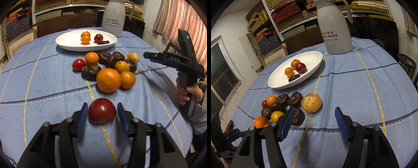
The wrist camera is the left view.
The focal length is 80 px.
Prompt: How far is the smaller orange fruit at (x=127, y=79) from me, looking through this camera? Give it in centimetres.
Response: 14.9 centimetres

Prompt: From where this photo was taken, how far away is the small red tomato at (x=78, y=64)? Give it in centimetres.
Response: 17.3 centimetres

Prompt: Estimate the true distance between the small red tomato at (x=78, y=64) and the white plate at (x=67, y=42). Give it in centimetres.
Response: 19.8 centimetres

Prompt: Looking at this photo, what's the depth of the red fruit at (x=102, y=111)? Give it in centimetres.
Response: 10.1 centimetres

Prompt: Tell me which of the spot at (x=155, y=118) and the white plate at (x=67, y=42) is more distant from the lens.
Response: The white plate at (x=67, y=42)

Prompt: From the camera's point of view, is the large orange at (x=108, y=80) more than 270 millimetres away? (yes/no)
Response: No

